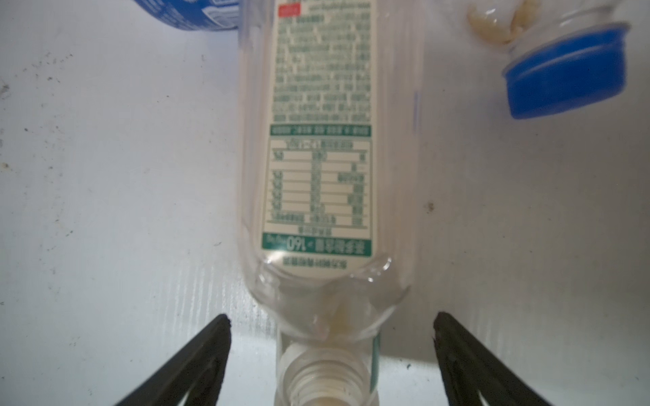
Relative to the green-and-white label located at [319, 217], the blue label located at [186, 14] in camera depth is farther.
to line up with the gripper, the blue label located at [186, 14] should go in the frame to the right.
For horizontal centring in the image, the blue cap located at [567, 75] has to move to the left.
